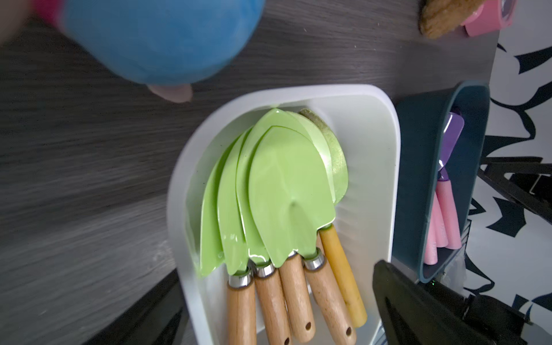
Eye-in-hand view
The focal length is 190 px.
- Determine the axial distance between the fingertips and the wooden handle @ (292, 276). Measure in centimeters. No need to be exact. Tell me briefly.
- About 4 centimeters.
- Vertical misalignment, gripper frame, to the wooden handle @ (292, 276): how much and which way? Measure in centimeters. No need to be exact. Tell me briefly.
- 6 centimeters down.
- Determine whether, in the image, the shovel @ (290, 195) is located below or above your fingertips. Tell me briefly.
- The shovel @ (290, 195) appears above the fingertips in the image.
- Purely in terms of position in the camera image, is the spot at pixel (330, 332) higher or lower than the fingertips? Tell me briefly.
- The spot at pixel (330, 332) is lower in the camera image.
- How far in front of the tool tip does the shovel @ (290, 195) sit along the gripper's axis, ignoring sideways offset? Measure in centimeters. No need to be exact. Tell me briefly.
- Still 4 centimeters.
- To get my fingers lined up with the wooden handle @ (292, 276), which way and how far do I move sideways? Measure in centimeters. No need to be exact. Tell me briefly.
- It's 1 centimeter right.
